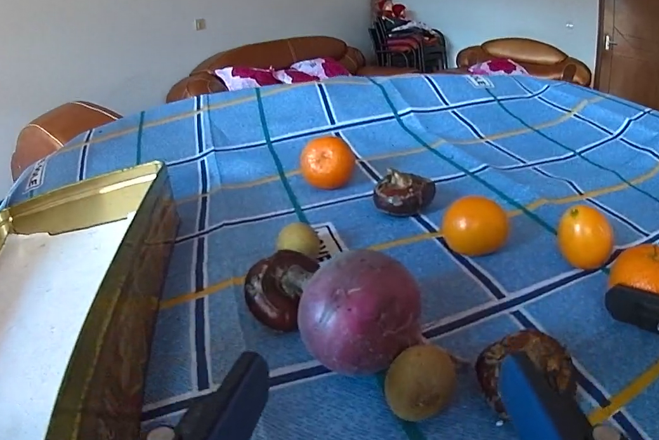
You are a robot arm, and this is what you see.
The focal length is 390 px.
(1) What's the grasp width for the brown fruit located at column 418, row 382, in cm?
Solution: About 2.6 cm across.
(2) How far does the camera sit from the brown fruit located at column 418, row 382, in cm?
Solution: Roughly 13.3 cm from the viewpoint.
